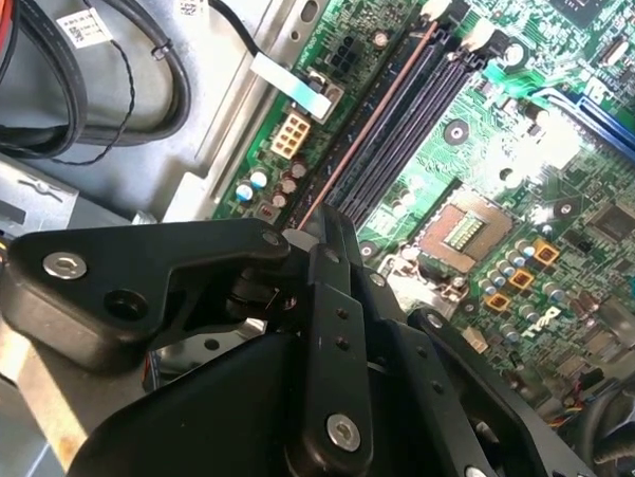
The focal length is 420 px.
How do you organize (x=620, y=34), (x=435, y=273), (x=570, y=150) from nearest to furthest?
(x=620, y=34) → (x=570, y=150) → (x=435, y=273)

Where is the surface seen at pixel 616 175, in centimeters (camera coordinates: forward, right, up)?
(20.9, 15.0, 3.2)

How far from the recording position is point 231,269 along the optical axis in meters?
0.099

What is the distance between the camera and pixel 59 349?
64 millimetres

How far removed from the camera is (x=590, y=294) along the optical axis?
0.793ft

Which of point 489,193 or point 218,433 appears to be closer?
point 218,433

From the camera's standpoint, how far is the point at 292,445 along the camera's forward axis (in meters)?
0.062

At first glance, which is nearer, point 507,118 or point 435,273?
point 507,118

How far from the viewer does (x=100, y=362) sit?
0.210ft

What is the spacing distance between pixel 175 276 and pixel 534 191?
0.192 meters

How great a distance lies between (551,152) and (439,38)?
0.084m

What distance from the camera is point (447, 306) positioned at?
23.7 centimetres

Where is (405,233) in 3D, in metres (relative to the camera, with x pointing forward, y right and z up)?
(0.223, 0.047, 0.003)

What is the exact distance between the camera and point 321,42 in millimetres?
177

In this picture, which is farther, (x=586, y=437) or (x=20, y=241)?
(x=586, y=437)

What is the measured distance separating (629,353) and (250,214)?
0.217 meters

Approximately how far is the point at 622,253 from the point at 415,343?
0.201 m

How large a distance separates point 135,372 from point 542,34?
0.199 meters

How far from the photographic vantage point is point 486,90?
187 millimetres

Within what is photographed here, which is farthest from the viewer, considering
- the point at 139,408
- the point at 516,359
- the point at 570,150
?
the point at 516,359

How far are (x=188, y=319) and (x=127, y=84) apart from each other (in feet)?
0.490

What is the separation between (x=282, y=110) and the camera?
0.190 m

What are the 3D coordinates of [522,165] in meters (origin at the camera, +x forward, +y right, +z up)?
(0.205, 0.101, 0.036)
